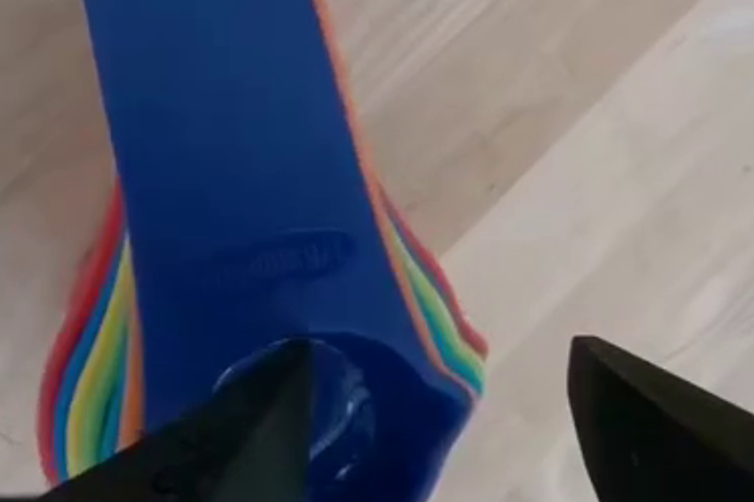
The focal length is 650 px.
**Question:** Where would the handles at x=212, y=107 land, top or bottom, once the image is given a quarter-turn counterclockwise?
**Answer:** bottom

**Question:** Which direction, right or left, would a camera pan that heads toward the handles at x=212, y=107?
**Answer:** left

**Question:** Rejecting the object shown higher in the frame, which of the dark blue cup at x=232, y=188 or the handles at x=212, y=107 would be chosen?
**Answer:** the dark blue cup

